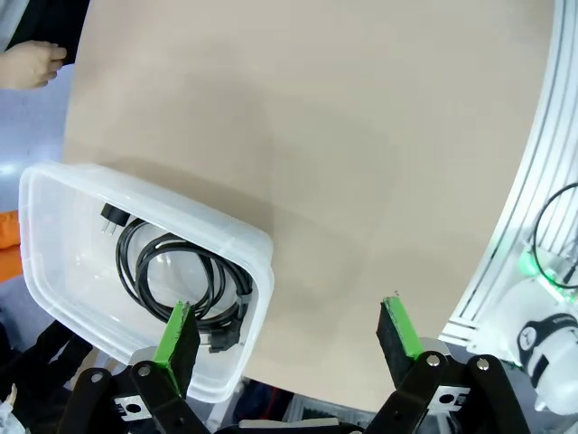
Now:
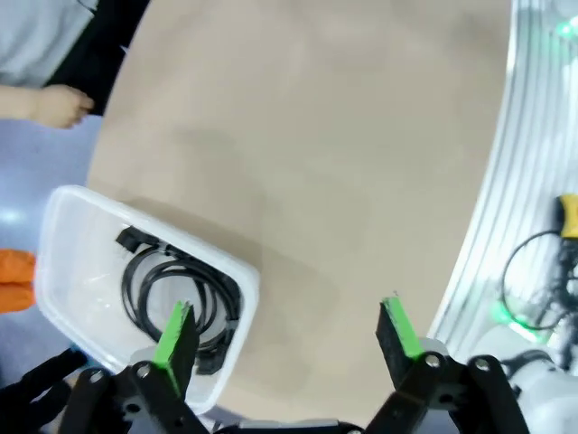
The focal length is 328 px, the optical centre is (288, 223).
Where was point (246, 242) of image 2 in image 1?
[253, 202]
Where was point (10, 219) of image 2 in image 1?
[6, 178]
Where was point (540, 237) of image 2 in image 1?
[574, 188]
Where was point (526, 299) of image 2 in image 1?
[555, 252]
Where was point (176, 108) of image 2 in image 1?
[155, 47]
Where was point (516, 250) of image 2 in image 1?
[550, 199]
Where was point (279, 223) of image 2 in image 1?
[292, 179]
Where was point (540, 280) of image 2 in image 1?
[571, 233]
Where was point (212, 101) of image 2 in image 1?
[198, 34]
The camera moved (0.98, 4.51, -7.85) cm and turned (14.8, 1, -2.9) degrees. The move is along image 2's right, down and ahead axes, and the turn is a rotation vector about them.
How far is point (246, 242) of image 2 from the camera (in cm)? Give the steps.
Match in image 1: (253, 202)
Lens distortion: small
Corrected for the turn = (253, 202) rotated by (-14.8, -1, 2.9) degrees = (245, 286)
Shift in y = 286 − 242 = 44 px
Pixels from centre = 286 − 223 = 63 px
Depth = (focal length × move down − pixels from centre × move ahead) ÷ shift = (328 × 4.51 − 63 × (-7.85)) ÷ 44 = (1479.28 − (-494.55)) ÷ 44 = 1973.83 ÷ 44 = 44.9 cm
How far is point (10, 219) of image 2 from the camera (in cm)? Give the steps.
Match in image 1: (6, 178)
Lens distortion: too large to triangulate
Depth by eye ≈ 165.2 cm
